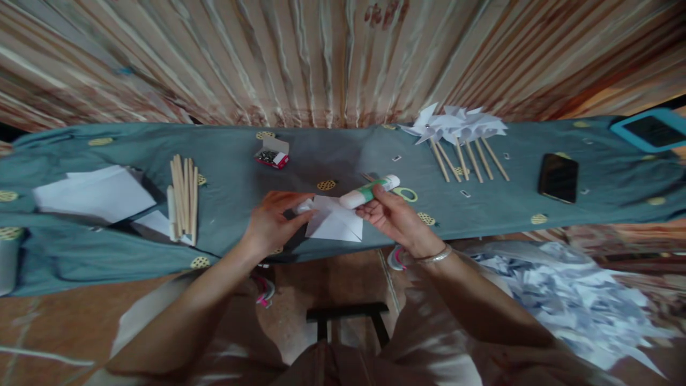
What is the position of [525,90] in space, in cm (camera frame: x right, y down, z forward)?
(80.6, -60.8, 74.1)

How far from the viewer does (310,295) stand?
644 mm

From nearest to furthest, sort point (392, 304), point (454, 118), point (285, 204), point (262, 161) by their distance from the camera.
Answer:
point (285, 204), point (262, 161), point (454, 118), point (392, 304)

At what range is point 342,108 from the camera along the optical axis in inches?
24.63

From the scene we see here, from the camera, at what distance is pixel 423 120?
1.310 ft

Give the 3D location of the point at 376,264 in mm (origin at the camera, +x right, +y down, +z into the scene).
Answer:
(160, 366, 701)

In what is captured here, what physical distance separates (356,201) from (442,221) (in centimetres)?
21.2

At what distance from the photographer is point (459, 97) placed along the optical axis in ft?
2.185

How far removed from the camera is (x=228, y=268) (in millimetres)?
205

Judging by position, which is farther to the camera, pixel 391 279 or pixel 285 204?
pixel 391 279

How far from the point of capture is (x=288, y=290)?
2.123 ft

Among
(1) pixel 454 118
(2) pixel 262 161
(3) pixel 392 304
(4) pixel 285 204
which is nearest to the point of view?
(4) pixel 285 204

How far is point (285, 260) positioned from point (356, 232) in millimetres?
163

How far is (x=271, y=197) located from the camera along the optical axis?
0.237 metres

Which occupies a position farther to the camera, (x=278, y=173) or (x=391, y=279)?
(x=391, y=279)

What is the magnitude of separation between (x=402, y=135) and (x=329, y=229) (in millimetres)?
337

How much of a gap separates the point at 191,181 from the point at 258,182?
12.0cm

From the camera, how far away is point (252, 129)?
36.8 centimetres

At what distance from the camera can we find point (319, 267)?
2.249 feet

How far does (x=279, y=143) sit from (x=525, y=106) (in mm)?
1171

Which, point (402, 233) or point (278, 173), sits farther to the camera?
point (278, 173)

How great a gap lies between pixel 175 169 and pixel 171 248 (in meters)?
0.191

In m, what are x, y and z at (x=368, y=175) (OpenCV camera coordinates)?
(0.066, -0.060, 0.361)
